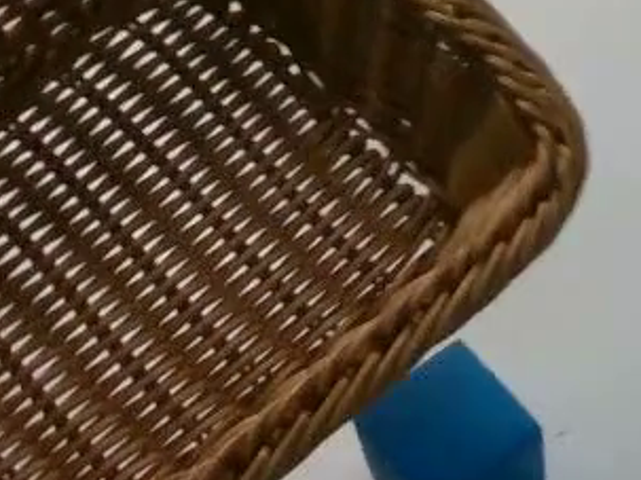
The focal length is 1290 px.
I want to know how far the point at (227,168) is from the camera.
1: 0.44 m 2: 0.20 m
Answer: 1
is the point at (193,339) nearer to camera compared to the point at (314,462)
1: No 2: Yes
Answer: 2
So how far away from us is the point at (318,383) in this picture?
1: 0.30 m 2: 0.14 m 3: 1.41 m 4: 0.65 m
Answer: 1
For this image, determine the depth of the point at (49,176).
1: 0.19 m 2: 0.29 m 3: 0.13 m 4: 0.44 m
Answer: 4
What's the as-the-crow-flies distance from the point at (157,58) to the point at (193,339)?
1: 0.07 m 2: 0.11 m
Answer: 2
What's the distance from my viewpoint to the point at (157,58)?
1: 1.09 m 2: 0.46 m 3: 0.30 m 4: 0.71 m
Answer: 2
